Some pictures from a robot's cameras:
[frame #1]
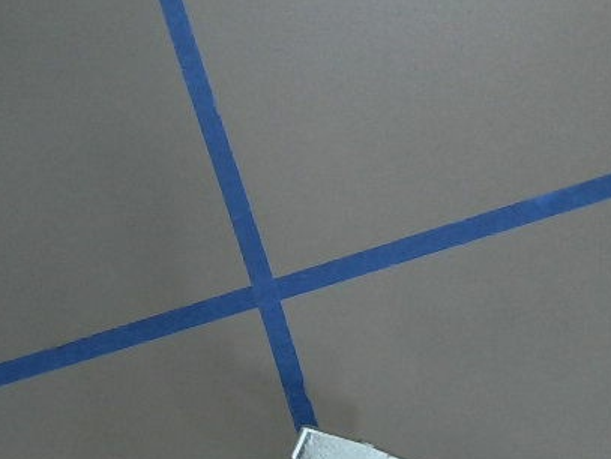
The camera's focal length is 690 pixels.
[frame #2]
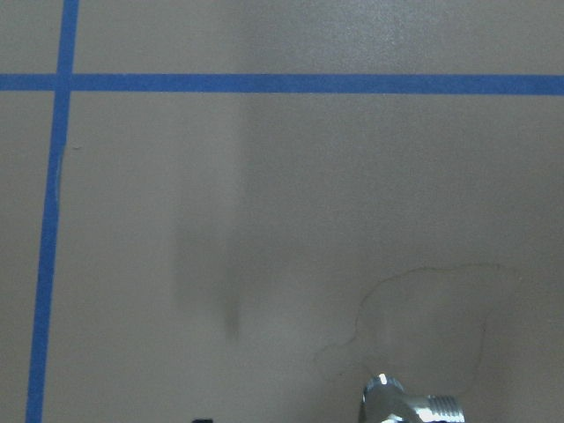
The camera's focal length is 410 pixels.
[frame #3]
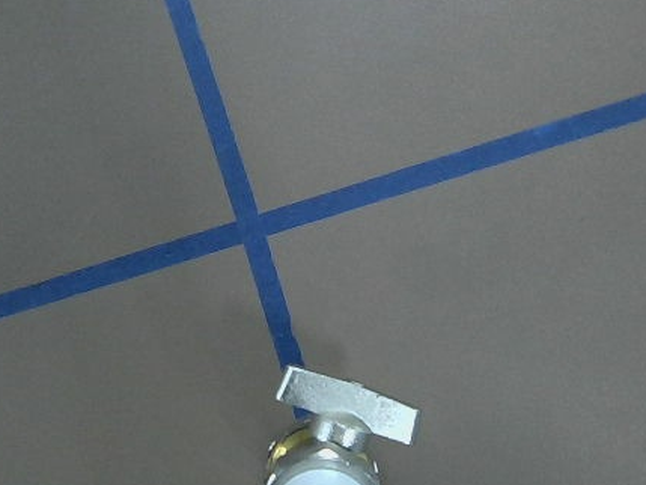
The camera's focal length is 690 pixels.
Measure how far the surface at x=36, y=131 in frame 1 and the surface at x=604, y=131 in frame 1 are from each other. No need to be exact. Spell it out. Ten inches.
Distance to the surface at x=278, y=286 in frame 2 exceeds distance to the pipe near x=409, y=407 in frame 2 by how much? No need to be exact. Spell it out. Two inches.
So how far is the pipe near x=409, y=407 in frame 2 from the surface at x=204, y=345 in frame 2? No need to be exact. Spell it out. Four inches.
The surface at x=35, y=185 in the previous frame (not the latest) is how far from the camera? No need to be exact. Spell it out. Nine inches.
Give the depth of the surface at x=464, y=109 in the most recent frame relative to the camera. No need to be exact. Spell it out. Twelve inches.
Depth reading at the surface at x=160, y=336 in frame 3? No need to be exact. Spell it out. Eleven inches.
